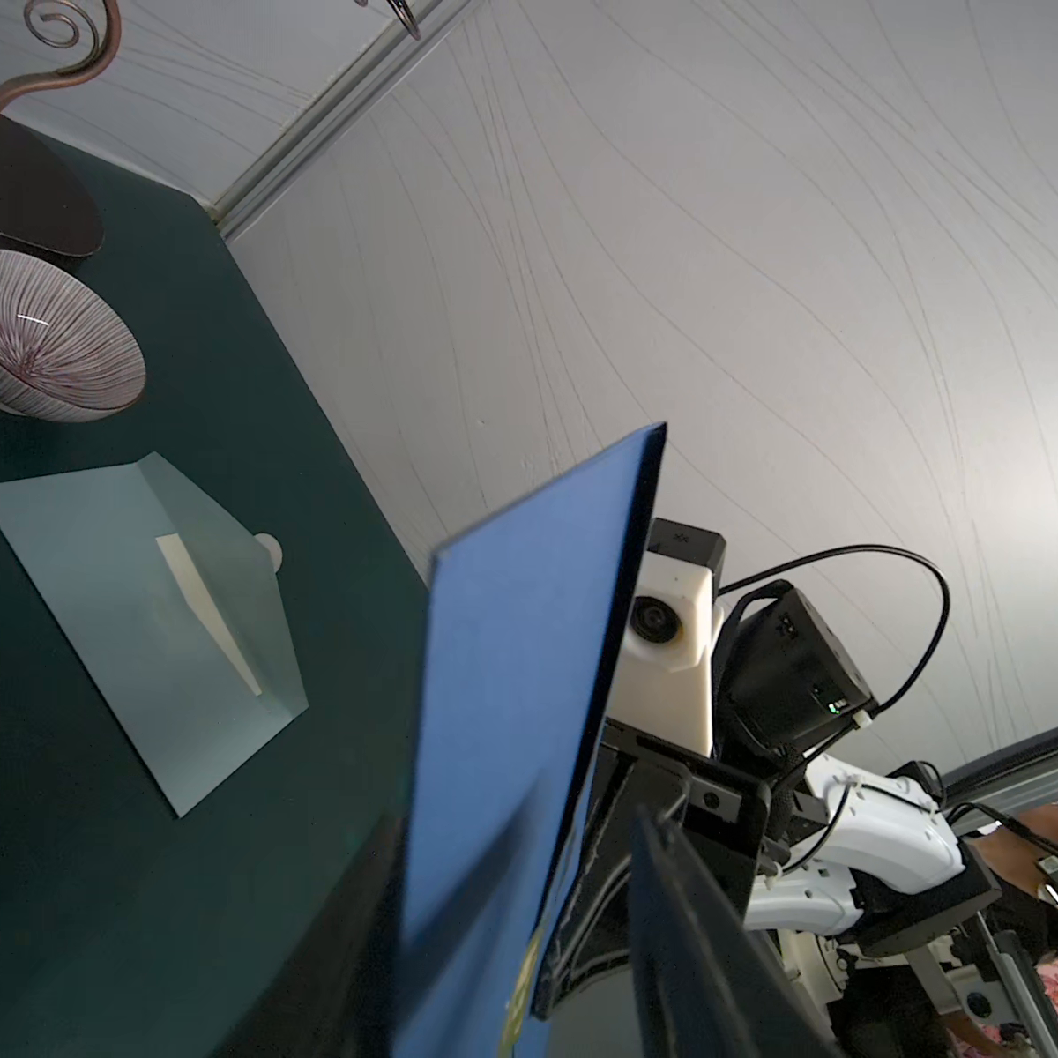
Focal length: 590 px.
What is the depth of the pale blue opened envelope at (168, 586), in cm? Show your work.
True span ≈ 21.8 cm
Edges: (96, 468), (265, 744)
Apparent span = √((265 - 96)² + (744 - 468)²) = 324 px
Distance from the camera = focal length × true span / apparent span = 590 × 21.8 / 324 = 39.7 cm
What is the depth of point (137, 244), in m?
0.579
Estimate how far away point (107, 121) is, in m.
0.577
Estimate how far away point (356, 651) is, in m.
0.562
